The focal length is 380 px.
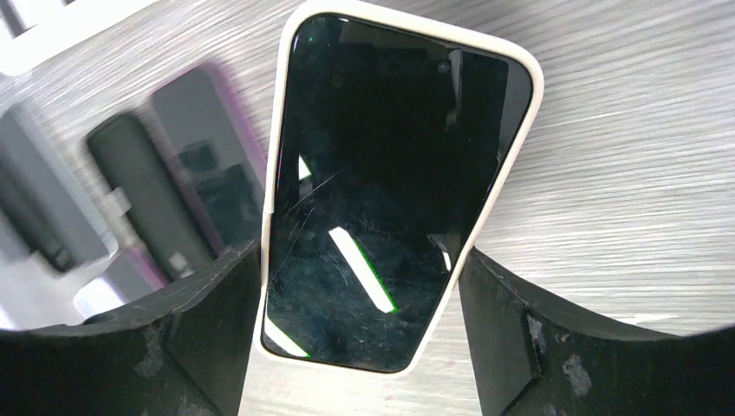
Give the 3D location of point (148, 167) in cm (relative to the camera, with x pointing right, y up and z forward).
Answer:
(-16.1, 3.0, 27.1)

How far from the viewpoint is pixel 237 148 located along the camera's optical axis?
0.233 meters

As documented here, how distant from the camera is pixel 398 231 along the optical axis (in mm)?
128

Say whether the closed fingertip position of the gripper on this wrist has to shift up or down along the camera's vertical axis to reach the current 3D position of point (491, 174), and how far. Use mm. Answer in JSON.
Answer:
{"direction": "up", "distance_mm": 28}

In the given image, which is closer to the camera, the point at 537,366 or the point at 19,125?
the point at 537,366

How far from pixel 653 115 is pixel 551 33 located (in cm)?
5.1

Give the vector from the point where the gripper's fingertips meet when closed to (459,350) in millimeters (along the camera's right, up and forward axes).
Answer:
(60, -73, 88)

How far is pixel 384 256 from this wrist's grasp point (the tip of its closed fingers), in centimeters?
1.9

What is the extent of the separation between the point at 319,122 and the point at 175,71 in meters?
0.167

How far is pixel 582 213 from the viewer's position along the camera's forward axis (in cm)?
17.0

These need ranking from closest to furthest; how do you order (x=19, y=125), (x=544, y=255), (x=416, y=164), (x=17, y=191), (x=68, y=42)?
(x=416, y=164) < (x=544, y=255) < (x=68, y=42) < (x=19, y=125) < (x=17, y=191)

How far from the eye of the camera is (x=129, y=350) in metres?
0.061

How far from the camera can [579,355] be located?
0.062 meters

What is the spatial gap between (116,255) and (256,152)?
22.8 cm

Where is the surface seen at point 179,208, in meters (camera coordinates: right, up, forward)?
(-0.141, 0.001, 0.276)

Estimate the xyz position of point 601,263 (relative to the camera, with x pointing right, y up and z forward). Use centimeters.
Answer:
(11.1, -2.6, 17.7)

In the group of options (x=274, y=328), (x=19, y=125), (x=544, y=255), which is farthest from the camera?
(x=19, y=125)

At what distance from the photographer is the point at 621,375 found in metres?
0.053

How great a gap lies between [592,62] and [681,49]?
27 mm

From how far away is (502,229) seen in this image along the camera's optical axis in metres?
0.190

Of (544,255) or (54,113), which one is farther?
(54,113)

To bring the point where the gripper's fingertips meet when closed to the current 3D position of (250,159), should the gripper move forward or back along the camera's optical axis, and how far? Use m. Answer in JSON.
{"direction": "forward", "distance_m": 0.082}

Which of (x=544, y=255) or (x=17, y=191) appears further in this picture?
(x=17, y=191)

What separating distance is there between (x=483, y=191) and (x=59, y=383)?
10.9cm

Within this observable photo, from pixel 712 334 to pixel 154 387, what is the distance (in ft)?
0.279

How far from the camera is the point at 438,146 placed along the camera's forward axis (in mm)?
114

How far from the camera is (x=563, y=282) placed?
189 mm
